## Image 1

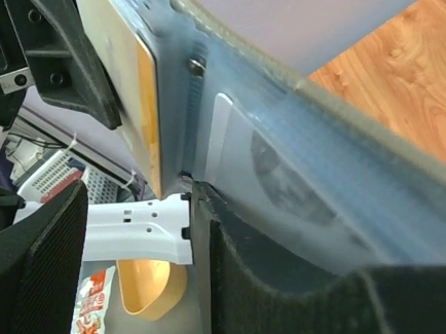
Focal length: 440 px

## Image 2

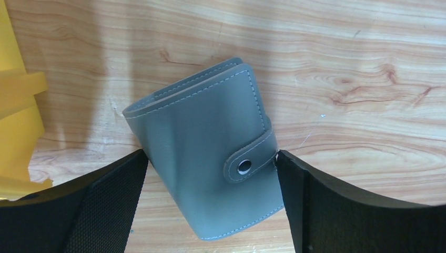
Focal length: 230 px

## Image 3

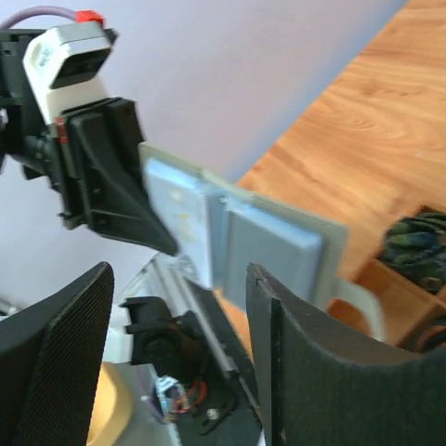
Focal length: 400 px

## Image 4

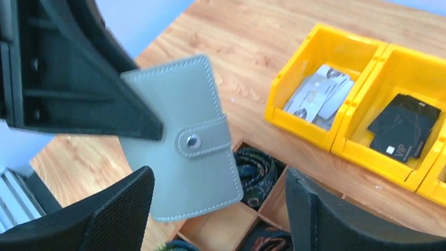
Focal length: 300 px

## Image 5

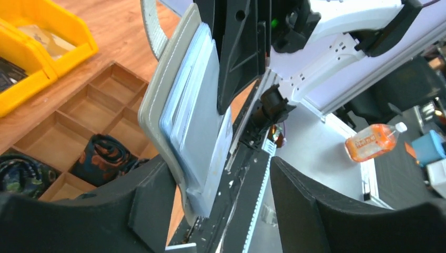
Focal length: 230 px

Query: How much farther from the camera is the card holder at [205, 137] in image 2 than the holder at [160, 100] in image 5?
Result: 2.1 centimeters.
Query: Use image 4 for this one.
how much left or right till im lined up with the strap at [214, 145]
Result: Left 0.6 centimeters.
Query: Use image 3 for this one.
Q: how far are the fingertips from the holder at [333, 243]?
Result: Roughly 10.4 centimeters.
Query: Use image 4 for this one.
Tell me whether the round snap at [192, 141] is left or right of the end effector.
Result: Left.
